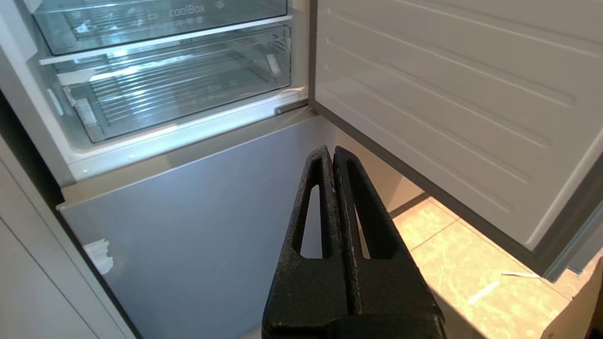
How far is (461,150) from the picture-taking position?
48.0cm

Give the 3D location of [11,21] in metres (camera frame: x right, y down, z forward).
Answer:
(-0.406, -0.207, 0.468)

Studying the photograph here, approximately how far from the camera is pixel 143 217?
2.202 feet

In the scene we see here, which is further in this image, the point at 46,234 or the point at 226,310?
the point at 226,310

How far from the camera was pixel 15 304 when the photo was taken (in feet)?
2.325

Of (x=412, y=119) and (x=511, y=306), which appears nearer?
(x=412, y=119)

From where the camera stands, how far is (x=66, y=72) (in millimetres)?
540

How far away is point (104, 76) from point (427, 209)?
1.483m

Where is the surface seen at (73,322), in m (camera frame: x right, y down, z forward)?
(-0.558, 0.375, 0.820)

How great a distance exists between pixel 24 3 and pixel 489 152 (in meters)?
0.674

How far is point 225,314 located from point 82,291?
1.307 feet

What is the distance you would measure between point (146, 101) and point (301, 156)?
1.203 feet

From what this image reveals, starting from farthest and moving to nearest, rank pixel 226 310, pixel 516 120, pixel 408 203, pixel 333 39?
pixel 408 203 → pixel 226 310 → pixel 333 39 → pixel 516 120

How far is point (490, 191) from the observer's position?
464 millimetres

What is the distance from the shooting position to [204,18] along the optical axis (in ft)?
2.034

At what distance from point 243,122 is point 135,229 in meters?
0.317

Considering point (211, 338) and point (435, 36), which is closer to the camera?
point (435, 36)

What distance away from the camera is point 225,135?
0.745 meters

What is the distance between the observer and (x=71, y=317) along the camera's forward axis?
81.0 cm

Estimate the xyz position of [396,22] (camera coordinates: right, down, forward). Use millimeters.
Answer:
(141, -220, 497)

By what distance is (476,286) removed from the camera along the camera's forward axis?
1.332 metres

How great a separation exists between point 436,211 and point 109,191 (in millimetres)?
1447

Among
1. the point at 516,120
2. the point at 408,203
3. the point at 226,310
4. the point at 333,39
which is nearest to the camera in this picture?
the point at 516,120
